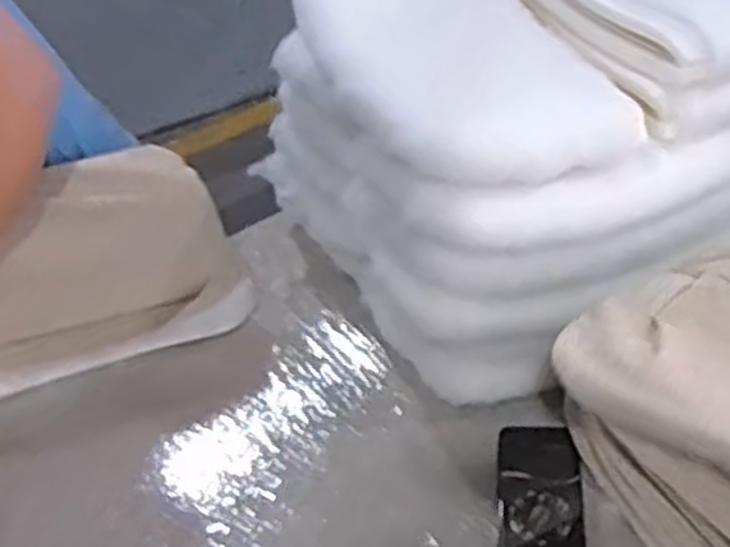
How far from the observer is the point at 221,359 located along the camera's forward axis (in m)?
1.095

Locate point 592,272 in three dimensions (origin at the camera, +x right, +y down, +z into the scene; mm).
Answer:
(219, 0, 886)

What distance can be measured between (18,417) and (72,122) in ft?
1.071

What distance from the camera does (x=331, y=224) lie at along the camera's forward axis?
3.393 ft

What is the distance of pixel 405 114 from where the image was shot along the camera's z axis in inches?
32.49

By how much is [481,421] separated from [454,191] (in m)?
0.261

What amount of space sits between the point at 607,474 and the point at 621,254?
20.9 centimetres

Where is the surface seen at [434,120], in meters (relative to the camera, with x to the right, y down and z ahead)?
(0.060, -0.132, 0.810)

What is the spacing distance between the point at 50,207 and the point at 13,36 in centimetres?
22.2

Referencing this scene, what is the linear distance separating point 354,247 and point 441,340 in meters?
0.141

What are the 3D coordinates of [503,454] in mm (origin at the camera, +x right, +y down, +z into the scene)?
(140, 184, 930)

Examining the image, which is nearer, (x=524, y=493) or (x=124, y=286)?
(x=524, y=493)

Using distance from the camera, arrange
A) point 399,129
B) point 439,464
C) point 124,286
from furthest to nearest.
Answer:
point 124,286 → point 439,464 → point 399,129

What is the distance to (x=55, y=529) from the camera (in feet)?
3.018

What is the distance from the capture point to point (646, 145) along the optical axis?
2.731ft

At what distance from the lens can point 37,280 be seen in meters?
1.007

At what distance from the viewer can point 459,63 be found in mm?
804

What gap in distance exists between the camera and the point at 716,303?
78.3 centimetres

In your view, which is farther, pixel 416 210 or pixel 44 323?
pixel 44 323

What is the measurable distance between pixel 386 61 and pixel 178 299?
0.365m

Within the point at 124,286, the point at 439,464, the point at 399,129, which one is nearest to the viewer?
the point at 399,129

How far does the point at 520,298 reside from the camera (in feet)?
2.974

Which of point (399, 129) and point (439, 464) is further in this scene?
point (439, 464)
